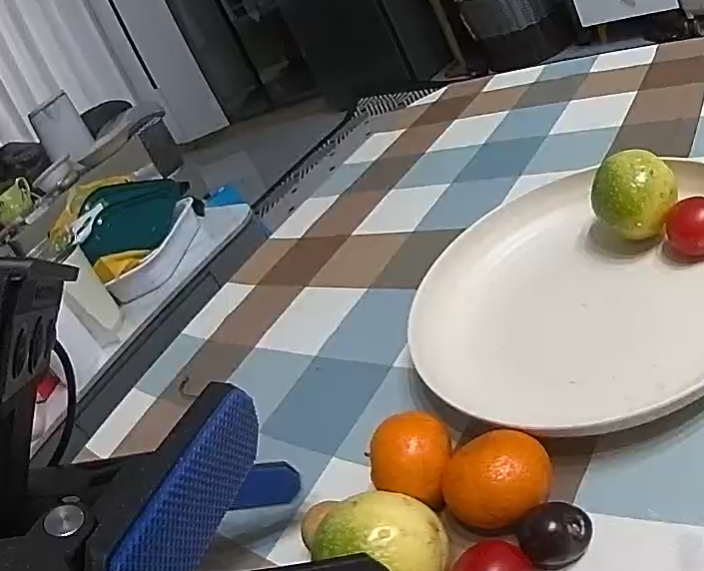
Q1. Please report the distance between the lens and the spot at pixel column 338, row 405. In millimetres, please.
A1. Around 343 mm.

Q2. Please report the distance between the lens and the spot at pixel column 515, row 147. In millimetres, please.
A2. Around 492 mm.

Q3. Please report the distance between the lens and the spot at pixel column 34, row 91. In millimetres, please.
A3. Around 3111 mm.

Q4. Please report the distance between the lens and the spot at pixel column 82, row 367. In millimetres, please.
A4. Around 795 mm.

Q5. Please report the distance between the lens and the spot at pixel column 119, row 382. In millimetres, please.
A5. Around 801 mm.

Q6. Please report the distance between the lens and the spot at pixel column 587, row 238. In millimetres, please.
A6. Around 338 mm.

